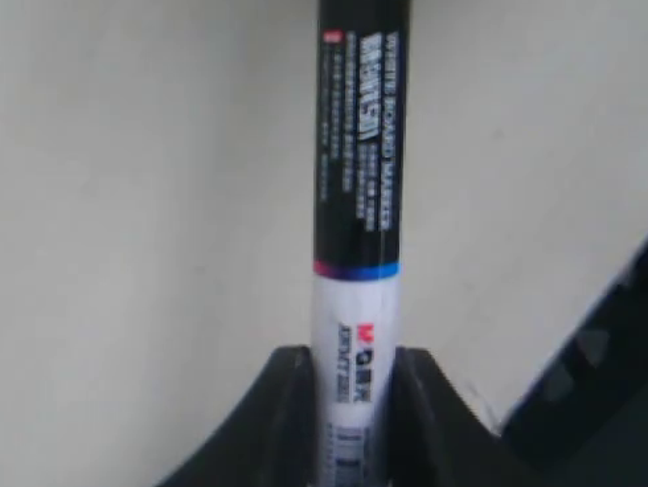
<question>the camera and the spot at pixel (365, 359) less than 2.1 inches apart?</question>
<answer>No.</answer>
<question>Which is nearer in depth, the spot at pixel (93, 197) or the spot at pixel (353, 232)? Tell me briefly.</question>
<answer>the spot at pixel (353, 232)</answer>
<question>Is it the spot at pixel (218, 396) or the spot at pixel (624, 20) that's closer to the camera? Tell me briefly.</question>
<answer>That's the spot at pixel (624, 20).</answer>
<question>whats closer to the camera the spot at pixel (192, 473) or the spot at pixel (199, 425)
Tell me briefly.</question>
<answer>The spot at pixel (192, 473) is in front.</answer>
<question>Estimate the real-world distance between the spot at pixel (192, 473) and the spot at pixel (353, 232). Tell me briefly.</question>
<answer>Looks like 1.5 inches.</answer>
